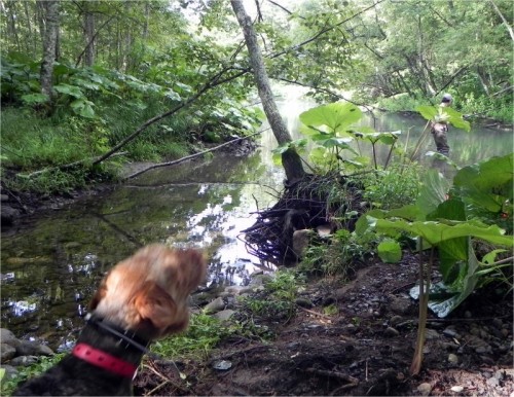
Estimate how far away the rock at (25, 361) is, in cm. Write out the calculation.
Edge pixels: (10, 361), (37, 360)
Actual size ≈ 18.0 cm
Size in the image = sqrt((37 - 10)^2 + (361 - 360)^2) = 27 px
Focal length ≈ 440 px
Distance from the camera = focal length * actual size / size in the image = 440 * 18.0 / 27 = 293.3 cm
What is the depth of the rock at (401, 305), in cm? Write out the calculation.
Edge pixels: (388, 304), (411, 304)
Actual size ≈ 14.3 cm
Size in the image = 411 - 388 = 23 px
Distance from the camera = focal length * actual size / size in the image = 440 * 14.3 / 23 = 273.6 cm
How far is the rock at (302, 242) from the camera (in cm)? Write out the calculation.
Edge pixels: (310, 229), (298, 258)
Actual size ≈ 36.1 cm
Size in the image = sqrt((310 - 298)^2 + (258 - 229)^2) = 31 px
Distance from the camera = focal length * actual size / size in the image = 440 * 36.1 / 31 = 512.4 cm
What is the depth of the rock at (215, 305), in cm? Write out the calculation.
Edge pixels: (203, 312), (223, 300)
Actual size ≈ 20.1 cm
Size in the image = sqrt((223 - 203)^2 + (312 - 300)^2) = 23 px
Distance from the camera = focal length * actual size / size in the image = 440 * 20.1 / 23 = 384.5 cm
